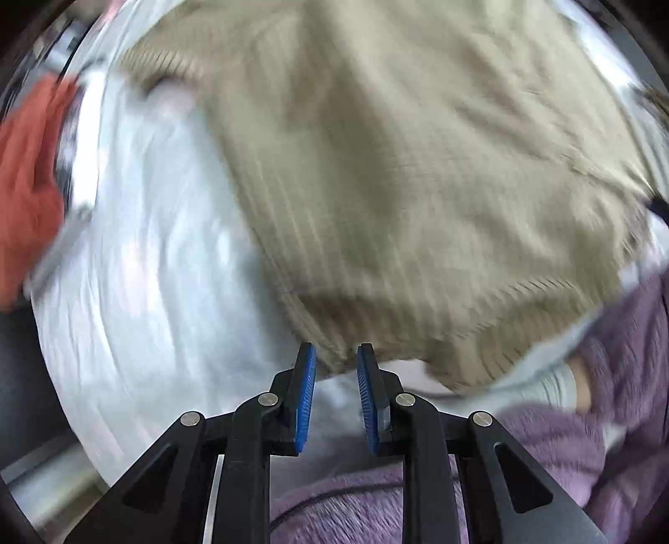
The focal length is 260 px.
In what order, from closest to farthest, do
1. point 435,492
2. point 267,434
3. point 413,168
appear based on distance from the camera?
point 435,492, point 267,434, point 413,168

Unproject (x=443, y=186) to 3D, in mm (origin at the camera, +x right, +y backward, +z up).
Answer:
(65, -133, 57)

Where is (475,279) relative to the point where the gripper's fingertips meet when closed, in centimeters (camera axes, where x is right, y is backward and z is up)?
(8.8, -1.0, 3.7)

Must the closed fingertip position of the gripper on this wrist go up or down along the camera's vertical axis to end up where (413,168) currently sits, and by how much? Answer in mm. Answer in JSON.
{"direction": "up", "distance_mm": 100}

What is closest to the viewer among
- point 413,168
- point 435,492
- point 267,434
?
point 435,492

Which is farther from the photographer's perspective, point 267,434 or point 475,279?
point 475,279

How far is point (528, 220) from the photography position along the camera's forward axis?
0.143 meters

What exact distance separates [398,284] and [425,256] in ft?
0.072

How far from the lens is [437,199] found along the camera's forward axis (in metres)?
0.135

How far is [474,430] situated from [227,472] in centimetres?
6.9

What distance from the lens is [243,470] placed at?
48mm

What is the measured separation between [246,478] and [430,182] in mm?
156

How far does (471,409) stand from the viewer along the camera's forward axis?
17.0cm

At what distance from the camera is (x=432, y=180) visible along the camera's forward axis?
5.22 inches

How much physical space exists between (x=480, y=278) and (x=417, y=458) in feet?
0.405

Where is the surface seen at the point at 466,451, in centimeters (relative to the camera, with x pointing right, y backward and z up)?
(4.1, -5.8, -5.1)

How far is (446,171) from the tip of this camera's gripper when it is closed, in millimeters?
121

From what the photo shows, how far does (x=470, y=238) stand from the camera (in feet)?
0.460

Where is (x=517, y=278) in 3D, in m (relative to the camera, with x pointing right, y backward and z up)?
(0.127, -0.144, 0.003)

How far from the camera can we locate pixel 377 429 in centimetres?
6.7

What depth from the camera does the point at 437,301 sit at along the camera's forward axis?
0.134 metres

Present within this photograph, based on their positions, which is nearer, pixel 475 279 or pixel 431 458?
pixel 431 458

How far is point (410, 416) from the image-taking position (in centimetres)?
6.8

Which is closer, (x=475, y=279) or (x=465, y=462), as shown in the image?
(x=465, y=462)

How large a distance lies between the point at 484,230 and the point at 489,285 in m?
0.035

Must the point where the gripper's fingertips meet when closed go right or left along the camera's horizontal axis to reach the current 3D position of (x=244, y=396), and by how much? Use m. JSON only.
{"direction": "left", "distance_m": 0.059}

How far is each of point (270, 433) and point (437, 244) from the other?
12.4cm
